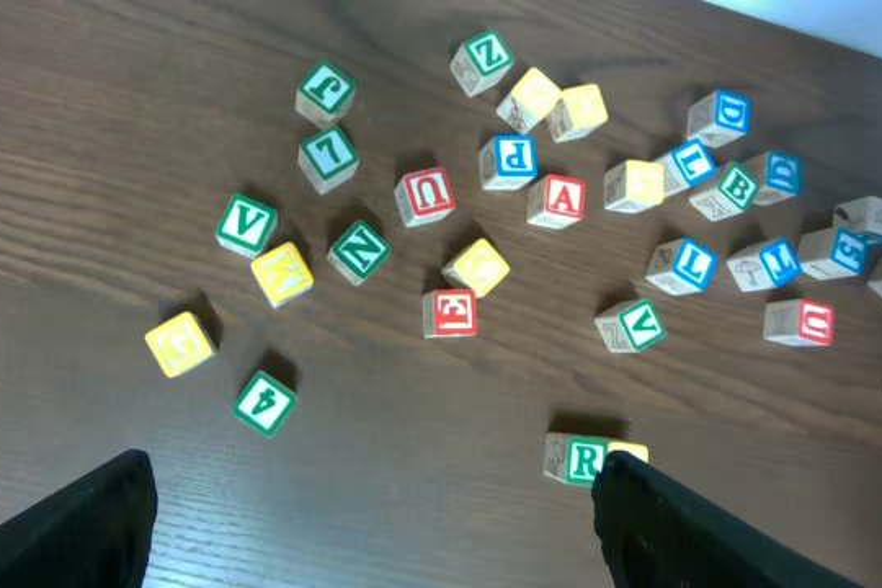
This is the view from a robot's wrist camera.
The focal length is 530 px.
1. Which of the gripper's sides, right or left, faces away from the pale yellow-faced cube @ (477, 268) from the wrist camera's view?
Left
2. Seen from the wrist camera, if the arm fetches the yellow cube @ (180, 343) and brings it back to the gripper's starting point, is the trip back a move to the left?
No
3. If you kept only the pixel columns with index below width / 2, would the yellow cube @ (180, 343) still be visible?
Yes
